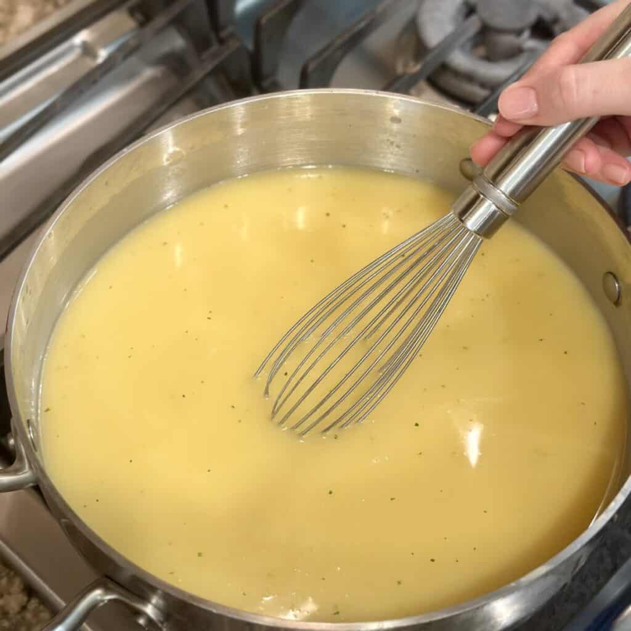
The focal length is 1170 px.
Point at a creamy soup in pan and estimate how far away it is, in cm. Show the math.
Position in the image: (358, 485)
Edges: (45, 374), (623, 445)
Apparent span = √((623 - 45)² + (445 - 374)²) = 582 px
Real span ≈ 26.5 cm
Distance = focal length · real span / apparent span = 1170 · 26.5 / 582 = 53.3 cm
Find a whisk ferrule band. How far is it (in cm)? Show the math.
Position in the image: (482, 207)
Edges: (456, 199), (509, 216)
Apparent span = √((509 - 456)² + (216 - 199)²) = 56 px
Real span ≈ 2.3 cm
Distance = focal length · real span / apparent span = 1170 · 2.3 / 56 = 48.1 cm
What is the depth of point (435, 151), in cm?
58.9
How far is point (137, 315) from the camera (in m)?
0.56
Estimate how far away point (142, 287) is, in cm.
57.6
